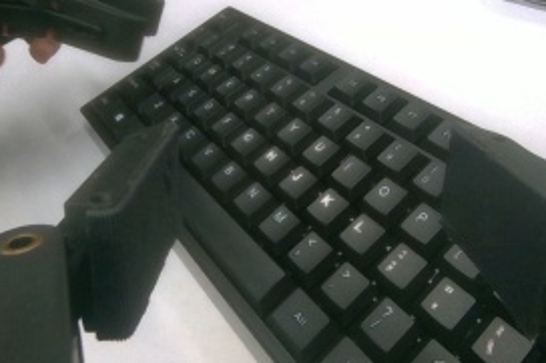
In camera coordinates, the keyboard has a depth of 16.6 cm.
The real-world distance between the space bar at <249, 267> and the keyboard at <330, 257> is approximately 3.2 cm.
The breadth of the space bar is about 1.6 cm.
